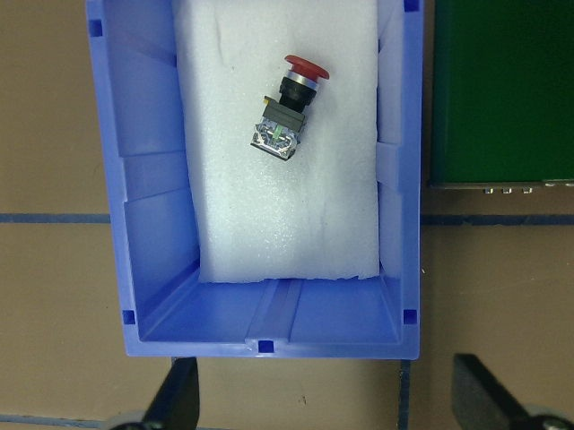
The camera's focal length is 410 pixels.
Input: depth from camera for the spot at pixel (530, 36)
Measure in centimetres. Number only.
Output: 28.8
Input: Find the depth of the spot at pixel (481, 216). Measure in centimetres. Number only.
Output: 38.0
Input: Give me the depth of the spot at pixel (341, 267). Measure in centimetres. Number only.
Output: 37.3
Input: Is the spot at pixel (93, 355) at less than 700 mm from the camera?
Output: yes
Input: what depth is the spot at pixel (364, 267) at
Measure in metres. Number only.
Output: 0.371
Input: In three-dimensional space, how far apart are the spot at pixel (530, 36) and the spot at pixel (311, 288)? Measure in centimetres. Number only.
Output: 25.3
